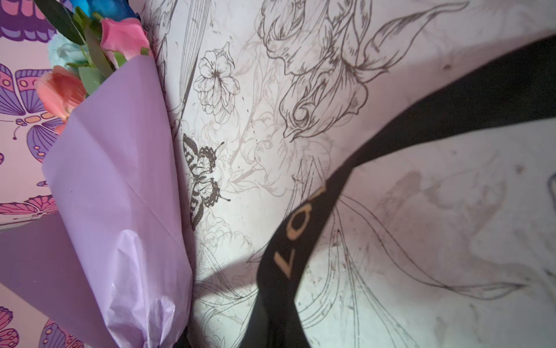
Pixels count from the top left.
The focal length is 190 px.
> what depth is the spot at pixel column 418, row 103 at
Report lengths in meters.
0.086 m
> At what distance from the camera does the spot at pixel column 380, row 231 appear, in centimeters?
9.7 cm
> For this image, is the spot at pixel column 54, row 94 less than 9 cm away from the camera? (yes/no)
No
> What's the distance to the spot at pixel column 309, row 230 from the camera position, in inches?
4.7 in
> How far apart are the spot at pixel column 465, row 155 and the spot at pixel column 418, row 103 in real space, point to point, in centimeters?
2.7 cm
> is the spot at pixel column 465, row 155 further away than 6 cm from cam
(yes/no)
Yes
